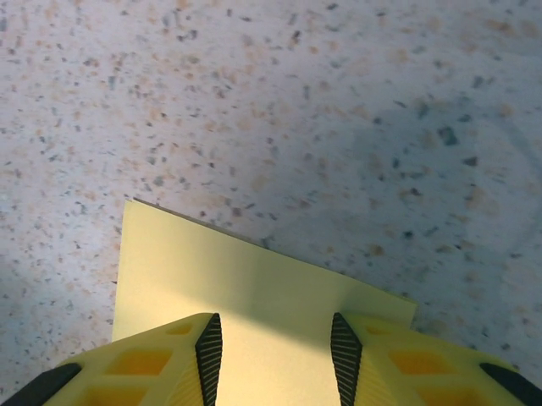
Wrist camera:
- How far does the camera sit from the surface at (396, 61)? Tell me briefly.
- Close to 3.0 inches.
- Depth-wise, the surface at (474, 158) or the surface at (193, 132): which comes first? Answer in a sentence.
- That would be the surface at (474, 158).
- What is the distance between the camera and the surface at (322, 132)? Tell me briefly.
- About 3.4 inches.
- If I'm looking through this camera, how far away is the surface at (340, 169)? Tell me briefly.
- Close to 3.4 inches.
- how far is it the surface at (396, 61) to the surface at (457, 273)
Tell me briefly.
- Best guess: 2.1 inches.
